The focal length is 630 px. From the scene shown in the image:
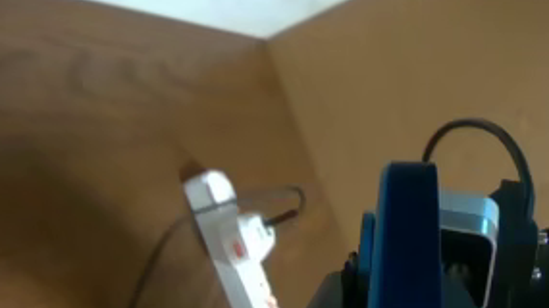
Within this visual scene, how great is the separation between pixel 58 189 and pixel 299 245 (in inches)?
17.50

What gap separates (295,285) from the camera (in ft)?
2.83

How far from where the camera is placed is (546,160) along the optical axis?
3.086ft

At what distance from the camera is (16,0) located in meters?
0.58

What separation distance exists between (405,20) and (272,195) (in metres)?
0.37

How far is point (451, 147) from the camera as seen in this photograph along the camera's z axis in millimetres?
1003

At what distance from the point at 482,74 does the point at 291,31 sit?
0.34 meters

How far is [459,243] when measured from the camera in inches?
8.96

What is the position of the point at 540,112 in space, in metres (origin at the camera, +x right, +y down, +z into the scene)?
(0.420, -0.063, 0.937)

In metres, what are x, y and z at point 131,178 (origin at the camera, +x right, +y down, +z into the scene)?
(-0.131, 0.021, 0.639)

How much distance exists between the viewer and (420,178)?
7.6 cm

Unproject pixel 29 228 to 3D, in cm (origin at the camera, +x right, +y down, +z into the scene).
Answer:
(-17.3, 5.1, 50.4)

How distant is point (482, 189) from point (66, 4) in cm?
66.8

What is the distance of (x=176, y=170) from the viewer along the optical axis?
0.72 m

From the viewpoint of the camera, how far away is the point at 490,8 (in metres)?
0.95

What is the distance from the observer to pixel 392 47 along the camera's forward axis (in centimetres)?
102.7
